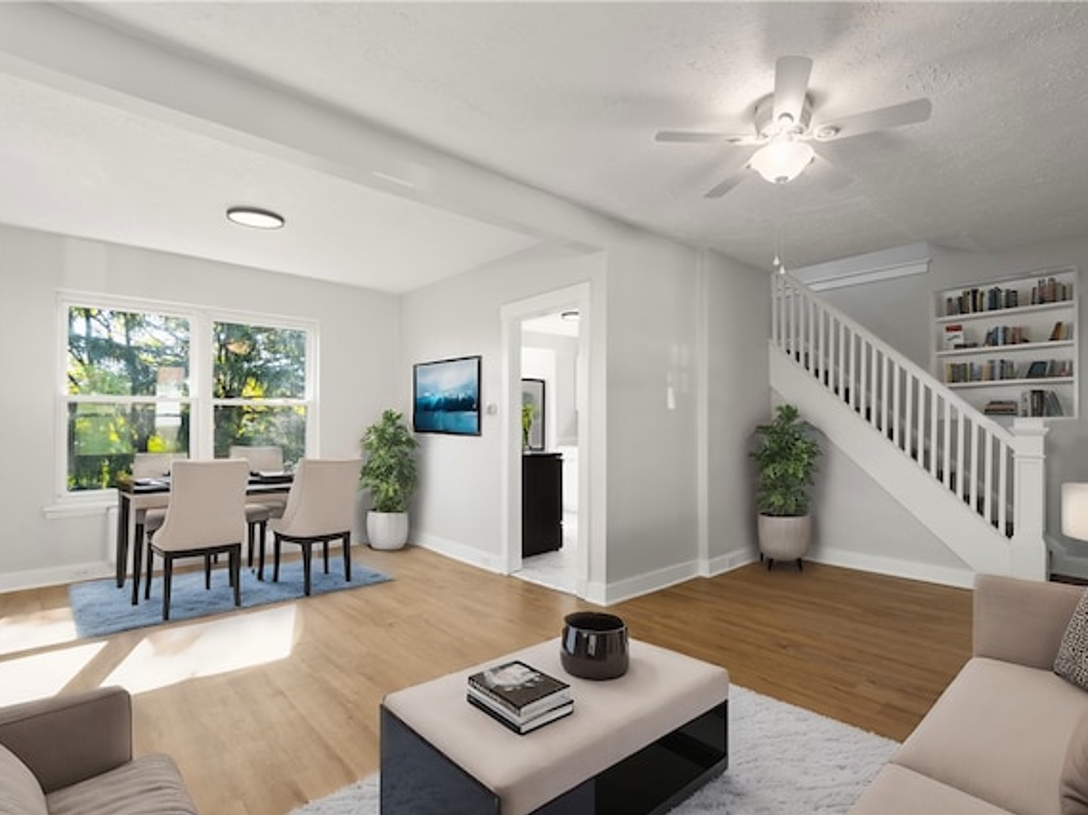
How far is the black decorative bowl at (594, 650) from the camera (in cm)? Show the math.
Edge pixels: (593, 610), (593, 681)
Physical size ~ 21.8 cm
Size in pixels = 681 - 610 = 71 px
Focal length ~ 600 px
Distance = focal length * physical size / size in pixels = 600 * 21.8 / 71 = 184.2 cm
